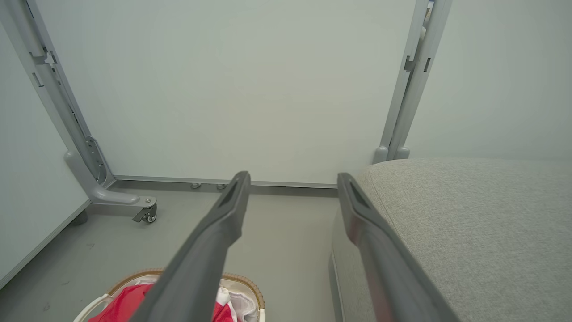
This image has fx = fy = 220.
Query: Compare the surface at (161, 134) with the surface at (486, 276): which one is closer to the camera?
Result: Between the surface at (161, 134) and the surface at (486, 276), the lens is nearest to the surface at (486, 276).
Query: How much further from the camera does the surface at (203, 139) appear to be than the surface at (248, 258)?
Result: Relative to the camera, the surface at (203, 139) is deeper than the surface at (248, 258) by 96mm.
Query: Camera distance of the surface at (357, 94)?
Result: The surface at (357, 94) is at a depth of 620mm.
Query: Quick one: depth of the surface at (400, 68)?
Result: From where the picture was taken, the surface at (400, 68) is about 579mm away.
Query: Find the distance between the surface at (482, 10) and the camera.
Result: The surface at (482, 10) has a depth from the camera of 497mm.
Query: Checking: how far is the surface at (482, 10) from the surface at (357, 94)?
Result: A string stretched from the surface at (482, 10) to the surface at (357, 94) would measure 347mm.
